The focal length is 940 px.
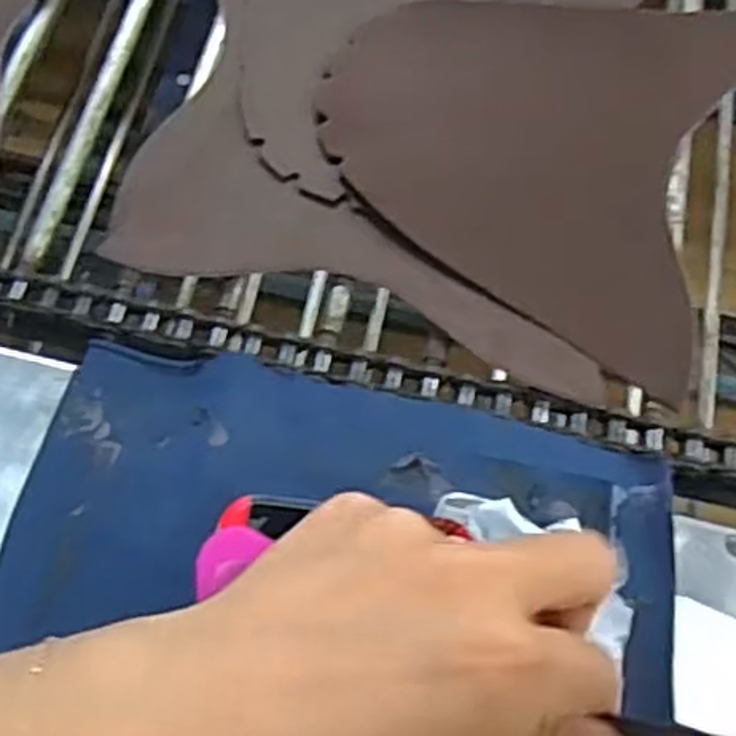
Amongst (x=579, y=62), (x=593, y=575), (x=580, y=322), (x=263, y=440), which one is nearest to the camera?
(x=593, y=575)

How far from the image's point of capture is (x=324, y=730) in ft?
0.686

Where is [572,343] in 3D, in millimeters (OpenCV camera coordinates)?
(105, -14, 511)

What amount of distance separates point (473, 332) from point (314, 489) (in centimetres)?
13.0

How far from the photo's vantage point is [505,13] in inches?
22.96

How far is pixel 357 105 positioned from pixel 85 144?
0.534ft

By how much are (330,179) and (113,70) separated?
6.22 inches

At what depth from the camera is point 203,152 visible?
536 millimetres

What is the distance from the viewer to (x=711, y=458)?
50.4cm

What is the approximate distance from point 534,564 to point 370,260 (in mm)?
309

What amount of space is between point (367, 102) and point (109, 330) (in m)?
0.204

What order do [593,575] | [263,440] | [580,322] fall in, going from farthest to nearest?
[580,322], [263,440], [593,575]

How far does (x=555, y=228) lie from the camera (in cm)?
53.4

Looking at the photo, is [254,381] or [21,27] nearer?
[254,381]

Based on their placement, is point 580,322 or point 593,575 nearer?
point 593,575

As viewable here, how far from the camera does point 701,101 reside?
22.67 inches

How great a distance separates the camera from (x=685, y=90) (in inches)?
22.46

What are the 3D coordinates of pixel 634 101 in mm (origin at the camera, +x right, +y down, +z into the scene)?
(150, -154, 562)

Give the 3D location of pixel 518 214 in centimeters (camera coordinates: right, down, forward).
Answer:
(8.1, -8.6, 53.6)

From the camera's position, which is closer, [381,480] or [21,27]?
[381,480]

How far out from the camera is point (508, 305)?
1.700ft

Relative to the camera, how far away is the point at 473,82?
0.567 m

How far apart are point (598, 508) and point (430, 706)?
0.259m
